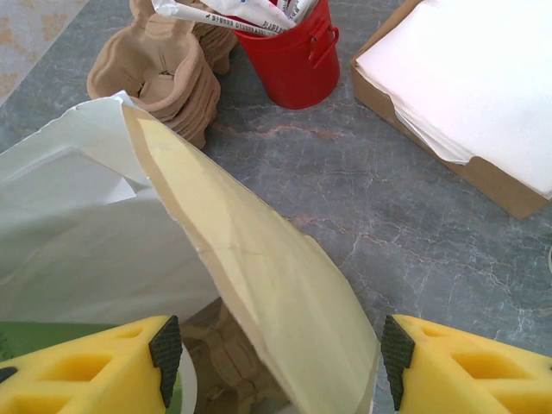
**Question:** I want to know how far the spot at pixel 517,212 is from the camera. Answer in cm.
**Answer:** 28.6

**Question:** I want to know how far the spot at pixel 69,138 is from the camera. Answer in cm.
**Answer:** 11.2

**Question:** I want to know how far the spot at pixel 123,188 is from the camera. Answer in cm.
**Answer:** 14.6

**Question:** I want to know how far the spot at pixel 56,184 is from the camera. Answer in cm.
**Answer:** 13.0

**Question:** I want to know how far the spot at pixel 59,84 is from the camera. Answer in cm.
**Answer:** 53.1

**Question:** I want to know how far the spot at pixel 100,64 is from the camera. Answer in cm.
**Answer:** 33.2

